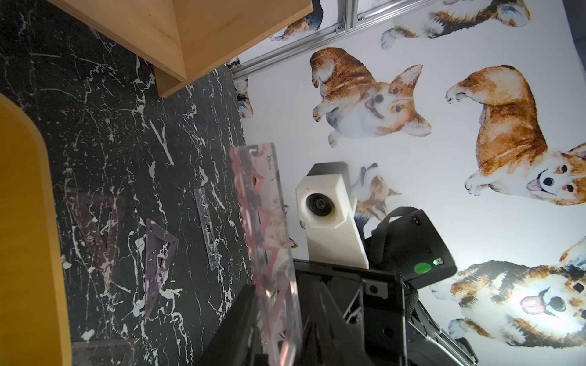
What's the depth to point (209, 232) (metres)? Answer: roughly 0.429 metres
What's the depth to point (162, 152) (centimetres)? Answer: roughly 35.6 centimetres
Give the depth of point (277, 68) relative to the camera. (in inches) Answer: roughly 28.4 inches
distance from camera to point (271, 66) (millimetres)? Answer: roughly 728 millimetres
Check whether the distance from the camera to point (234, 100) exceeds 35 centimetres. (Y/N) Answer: Y
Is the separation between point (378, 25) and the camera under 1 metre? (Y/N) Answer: Y
